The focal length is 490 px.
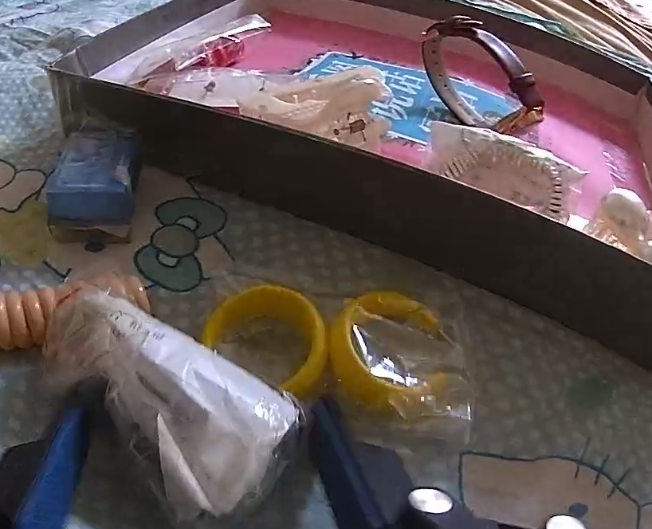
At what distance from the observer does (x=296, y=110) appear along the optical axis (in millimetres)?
185

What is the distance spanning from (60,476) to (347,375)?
0.076 meters

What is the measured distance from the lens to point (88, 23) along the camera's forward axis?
0.300 m

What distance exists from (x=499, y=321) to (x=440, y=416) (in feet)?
0.151

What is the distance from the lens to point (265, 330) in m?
0.146

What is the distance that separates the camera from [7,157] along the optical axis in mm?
197

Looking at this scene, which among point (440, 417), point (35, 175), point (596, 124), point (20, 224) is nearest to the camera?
point (440, 417)

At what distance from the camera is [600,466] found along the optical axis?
5.08 inches

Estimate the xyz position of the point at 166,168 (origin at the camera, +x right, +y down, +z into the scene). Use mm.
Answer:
(-66, -41, 195)

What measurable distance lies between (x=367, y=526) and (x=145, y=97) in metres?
0.161

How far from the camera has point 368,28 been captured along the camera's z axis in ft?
1.096

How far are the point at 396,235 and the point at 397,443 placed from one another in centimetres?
7.3

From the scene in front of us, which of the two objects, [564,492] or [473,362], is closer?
[564,492]

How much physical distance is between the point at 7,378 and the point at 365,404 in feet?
0.341

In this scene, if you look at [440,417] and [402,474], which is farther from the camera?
[440,417]

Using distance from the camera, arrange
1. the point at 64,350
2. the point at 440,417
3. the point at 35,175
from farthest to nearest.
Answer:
the point at 35,175
the point at 440,417
the point at 64,350

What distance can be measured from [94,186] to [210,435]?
10.2 cm

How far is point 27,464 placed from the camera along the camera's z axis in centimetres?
7.3

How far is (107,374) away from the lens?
103 mm

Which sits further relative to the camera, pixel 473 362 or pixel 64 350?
pixel 473 362

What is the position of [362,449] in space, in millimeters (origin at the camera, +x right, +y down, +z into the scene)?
(9, 37, 95)

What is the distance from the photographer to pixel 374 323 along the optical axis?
14.3 centimetres

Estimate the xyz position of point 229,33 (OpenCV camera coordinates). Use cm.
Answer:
(-4.9, -13.4, 25.7)
